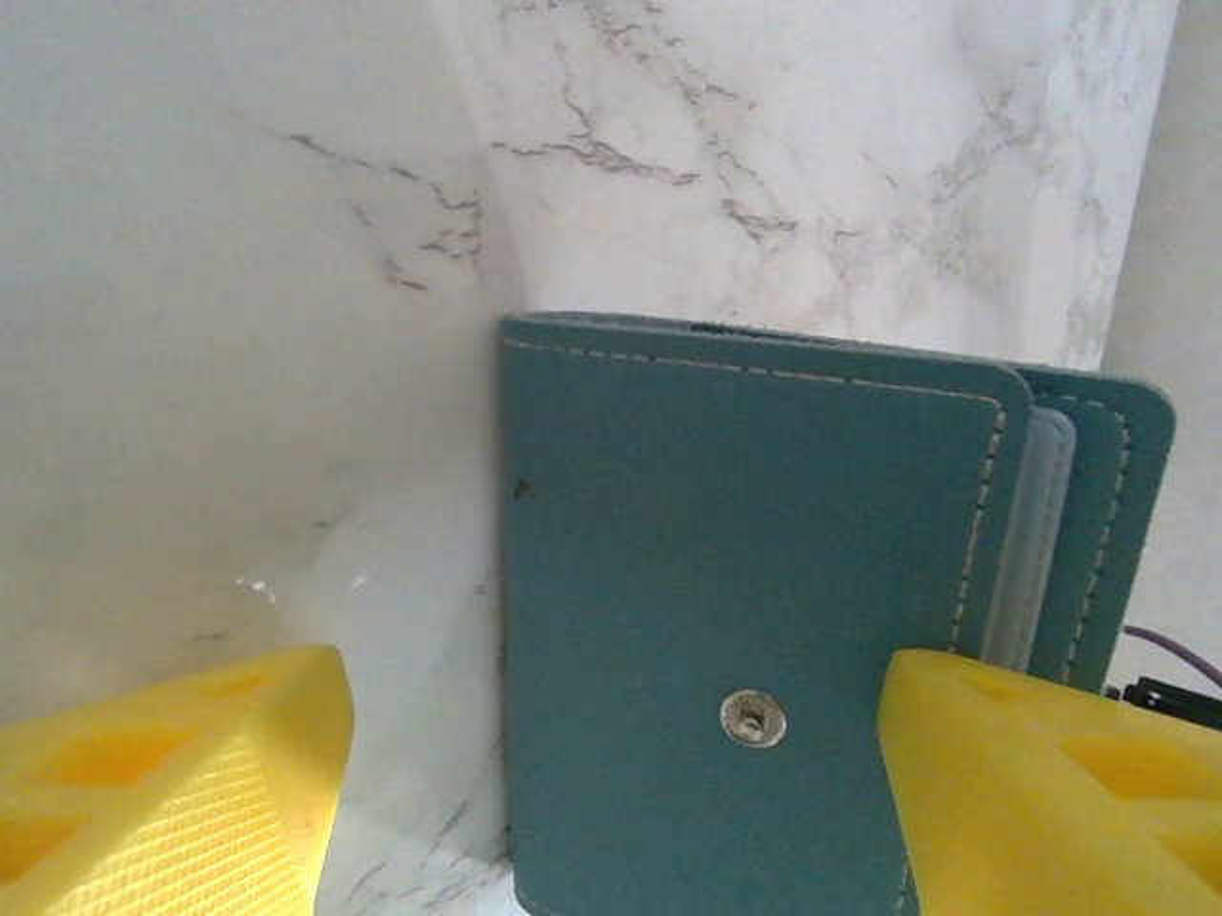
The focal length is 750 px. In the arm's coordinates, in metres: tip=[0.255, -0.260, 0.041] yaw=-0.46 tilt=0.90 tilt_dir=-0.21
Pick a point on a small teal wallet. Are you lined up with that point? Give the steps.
Small teal wallet: pixel (745, 594)
Where the gripper would land if it went straight down: (459, 606)
Gap right in the picture: about 0.016 m
Gap up in the picture: about 0.010 m
Picture right, in the arm's axes = (cos(yaw), sin(yaw)) = (cos(-0.46), sin(-0.46)) = (0.896, -0.444)
Picture up, in the arm's axes = (-sin(yaw), cos(yaw)) = (0.444, 0.896)
Move = gap right * picture right + gap up * picture up = 0.016 * (0.896, -0.444) + 0.010 * (0.444, 0.896) = (0.019, 0.002) m
New position = tip + move = (0.255, -0.260) + (0.019, 0.002) = (0.274, -0.258) m
Distance to move = sqrt(0.019^2 + 0.002^2) = 0.019 m
Lined up (within 0.02 m)? 0.019 < 0.02, so yes
